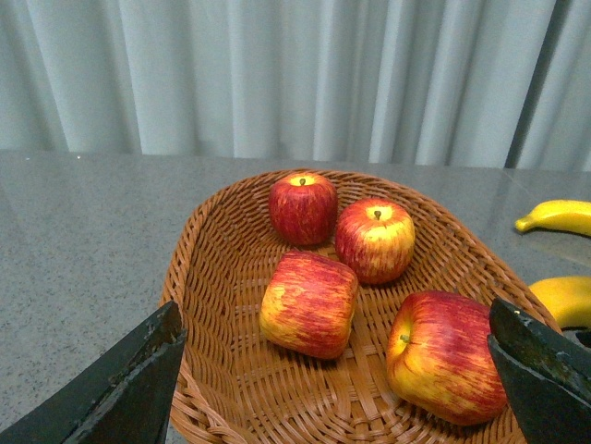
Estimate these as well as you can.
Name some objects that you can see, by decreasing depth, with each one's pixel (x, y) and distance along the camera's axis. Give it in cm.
- yellow banana: [572, 215]; 43.6 cm
- red apple: [303, 207]; 34.2 cm
- yellow banana: [568, 298]; 30.3 cm
- red apple: [375, 237]; 29.7 cm
- red apple: [309, 300]; 22.4 cm
- red apple: [439, 360]; 18.7 cm

